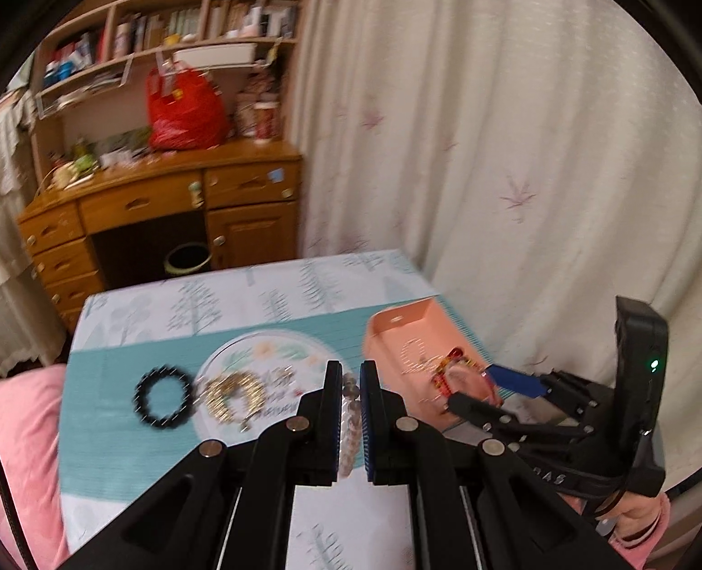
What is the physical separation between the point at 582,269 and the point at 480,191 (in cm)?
19.1

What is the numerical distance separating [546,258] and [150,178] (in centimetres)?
103.9

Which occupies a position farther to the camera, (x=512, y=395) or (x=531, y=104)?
(x=512, y=395)

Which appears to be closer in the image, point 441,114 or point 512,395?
point 512,395

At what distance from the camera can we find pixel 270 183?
0.910 m

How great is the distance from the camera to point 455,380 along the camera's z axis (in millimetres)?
204

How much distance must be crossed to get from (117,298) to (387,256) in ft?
1.773

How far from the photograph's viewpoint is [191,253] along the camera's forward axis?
1.181 meters

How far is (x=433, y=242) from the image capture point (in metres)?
0.590

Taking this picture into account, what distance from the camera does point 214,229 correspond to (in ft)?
3.000

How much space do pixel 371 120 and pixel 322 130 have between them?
236 mm

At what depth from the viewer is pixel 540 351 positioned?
0.344 meters

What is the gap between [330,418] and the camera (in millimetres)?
79

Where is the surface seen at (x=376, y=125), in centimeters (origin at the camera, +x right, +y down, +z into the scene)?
(6.2, -38.8, 59.6)

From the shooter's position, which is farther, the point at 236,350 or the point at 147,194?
the point at 147,194

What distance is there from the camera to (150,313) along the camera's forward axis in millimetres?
362

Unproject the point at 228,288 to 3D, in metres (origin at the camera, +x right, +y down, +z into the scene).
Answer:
(-0.205, 0.004, 0.436)

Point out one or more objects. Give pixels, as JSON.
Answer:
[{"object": "gold bracelet", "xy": [229, 390]}, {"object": "black bead bracelet", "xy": [164, 397]}]
